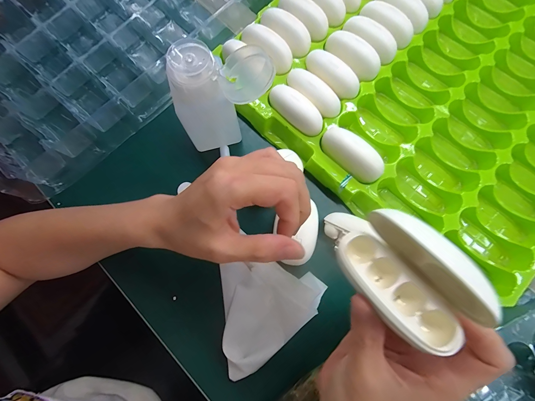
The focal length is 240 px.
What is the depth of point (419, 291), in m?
0.115
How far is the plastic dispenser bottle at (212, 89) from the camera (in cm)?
22.5
